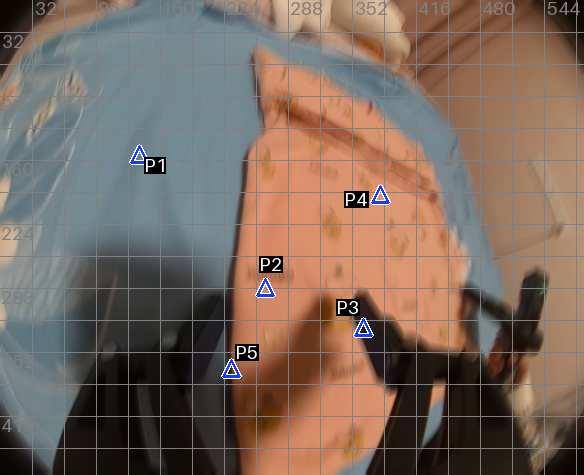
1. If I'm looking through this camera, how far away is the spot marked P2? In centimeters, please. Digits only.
11.5
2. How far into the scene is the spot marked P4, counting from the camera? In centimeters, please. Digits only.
21.8
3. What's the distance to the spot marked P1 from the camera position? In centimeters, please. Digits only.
11.1
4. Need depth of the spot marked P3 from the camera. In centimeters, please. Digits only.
9.4
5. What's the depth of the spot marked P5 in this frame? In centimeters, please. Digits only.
9.5
